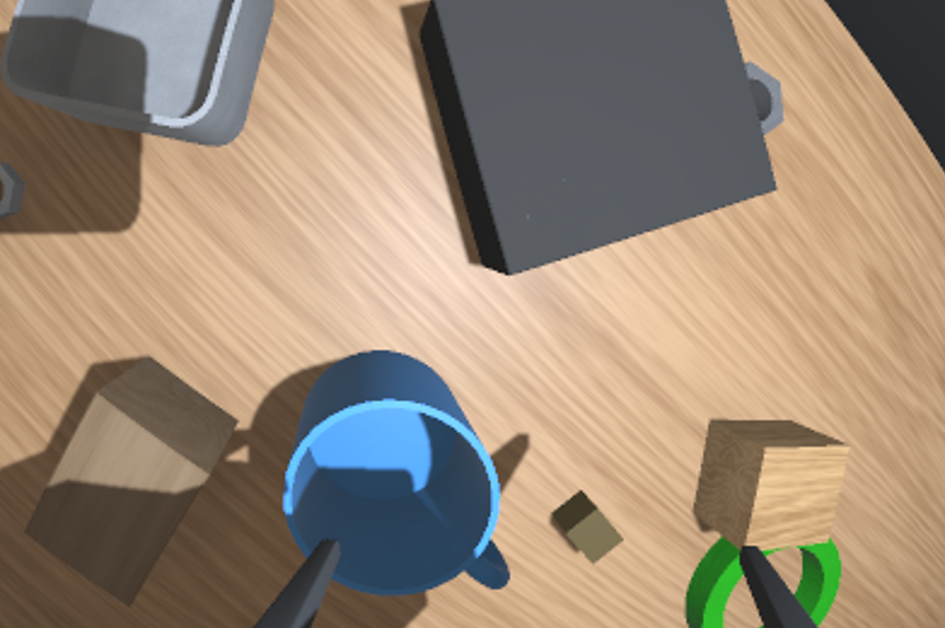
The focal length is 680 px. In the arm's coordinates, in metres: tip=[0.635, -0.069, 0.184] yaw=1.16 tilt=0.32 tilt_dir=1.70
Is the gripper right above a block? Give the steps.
Block: pixel (586, 527)
Where the gripper would land: (446, 396)
Error right in the image ≈ 0.067 m
Error up in the image ≈ -0.069 m
Image right, in the arm's axes = (cos(yaw), sin(yaw)) = (cos(1.16), sin(1.16)) = (0.399, 0.917)
Image up, in the arm's axes = (-sin(yaw), cos(yaw)) = (-0.917, 0.399)
Move = error right · image right + error up · image up = 0.067 · (0.399, 0.917) + (-0.069) · (-0.917, 0.399) = (0.090, 0.034) m
Goal = tip + move = (0.635, -0.069) + (0.090, 0.034) = (0.725, -0.035) m
Distance to move = √(0.090² + 0.034²) = 0.096 m
Lined up (within 0.02 m)? 0.096 ≥ 0.02, so no
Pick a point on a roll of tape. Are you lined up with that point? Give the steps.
Roll of tape: pixel (721, 578)
Where the gripper would land: (446, 396)
Error right in the image ≈ 0.153 m
Error up in the image ≈ -0.119 m
Image right, in the arm's axes = (cos(yaw), sin(yaw)) = (cos(1.16), sin(1.16)) = (0.399, 0.917)
Image up, in the arm's axes = (-sin(yaw), cos(yaw)) = (-0.917, 0.399)
Move = error right · image right + error up · image up = 0.153 · (0.399, 0.917) + (-0.119) · (-0.917, 0.399) = (0.170, 0.093) m
Goal = tip + move = (0.635, -0.069) + (0.170, 0.093) = (0.805, 0.024) m
Distance to move = √(0.170² + 0.093²) = 0.194 m
Lined up (within 0.02 m)? 0.194 ≥ 0.02, so no
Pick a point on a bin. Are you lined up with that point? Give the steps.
Bin: pixel (141, 20)
Where the gripper would land: (446, 396)
Error right in the image ≈ -0.159 m
Error up in the image ≈ 0.184 m
Image right, in the arm's axes = (cos(yaw), sin(yaw)) = (cos(1.16), sin(1.16)) = (0.399, 0.917)
Image up, in the arm's axes = (-sin(yaw), cos(yaw)) = (-0.917, 0.399)
Move = error right · image right + error up · image up = -0.159 · (0.399, 0.917) + 0.184 · (-0.917, 0.399) = (-0.232, -0.072) m
Goal = tip + move = (0.635, -0.069) + (-0.232, -0.072) = (0.403, -0.141) m
Distance to move = √((-0.232)² + (-0.072)²) = 0.243 m
Lined up (within 0.02 m)? 0.243 ≥ 0.02, so no
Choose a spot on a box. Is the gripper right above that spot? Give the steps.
Box: pixel (593, 105)
Where the gripper would land: (446, 396)
Error right in the image ≈ 0.054 m
Error up in the image ≈ 0.137 m
Image right, in the arm's axes = (cos(yaw), sin(yaw)) = (cos(1.16), sin(1.16)) = (0.399, 0.917)
Image up, in the arm's axes = (-sin(yaw), cos(yaw)) = (-0.917, 0.399)
Move = error right · image right + error up · image up = 0.054 · (0.399, 0.917) + 0.137 · (-0.917, 0.399) = (-0.104, 0.104) m
Goal = tip + move = (0.635, -0.069) + (-0.104, 0.104) = (0.531, 0.035) m
Distance to move = √((-0.104)² + 0.104²) = 0.147 m
Lined up (within 0.02 m)? 0.147 ≥ 0.02, so no
